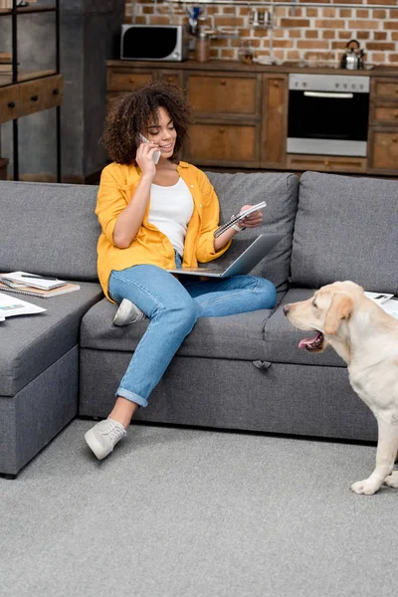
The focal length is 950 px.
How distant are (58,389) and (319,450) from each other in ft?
2.74

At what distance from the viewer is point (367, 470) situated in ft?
9.24

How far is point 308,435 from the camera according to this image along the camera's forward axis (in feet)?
9.95

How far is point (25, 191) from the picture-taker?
3.59 meters

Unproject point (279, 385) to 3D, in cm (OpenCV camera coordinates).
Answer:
(25, 27, 298)

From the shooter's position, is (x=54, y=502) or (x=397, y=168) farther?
(x=397, y=168)

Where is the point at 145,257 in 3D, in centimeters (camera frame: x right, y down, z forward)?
(-18, -14, 314)

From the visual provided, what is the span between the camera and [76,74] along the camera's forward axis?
21.9 ft

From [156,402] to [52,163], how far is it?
13.5ft

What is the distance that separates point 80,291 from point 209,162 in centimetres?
404

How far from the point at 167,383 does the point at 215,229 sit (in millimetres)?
617

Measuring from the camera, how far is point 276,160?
7.09 m

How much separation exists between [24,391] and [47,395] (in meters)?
0.15

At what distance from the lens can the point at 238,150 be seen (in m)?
7.12

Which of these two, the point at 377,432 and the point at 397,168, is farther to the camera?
the point at 397,168

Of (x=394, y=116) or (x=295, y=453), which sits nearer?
(x=295, y=453)

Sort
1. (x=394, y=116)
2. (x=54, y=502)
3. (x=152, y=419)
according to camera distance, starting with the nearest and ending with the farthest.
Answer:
(x=54, y=502), (x=152, y=419), (x=394, y=116)

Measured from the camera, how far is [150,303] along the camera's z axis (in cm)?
296

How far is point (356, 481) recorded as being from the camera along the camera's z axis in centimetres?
274

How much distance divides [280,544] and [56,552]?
550 millimetres

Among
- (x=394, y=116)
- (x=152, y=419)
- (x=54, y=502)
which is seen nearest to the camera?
(x=54, y=502)

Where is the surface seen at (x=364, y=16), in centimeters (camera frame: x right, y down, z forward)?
(123, -209, 706)

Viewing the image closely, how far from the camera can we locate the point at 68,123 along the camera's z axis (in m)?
6.79
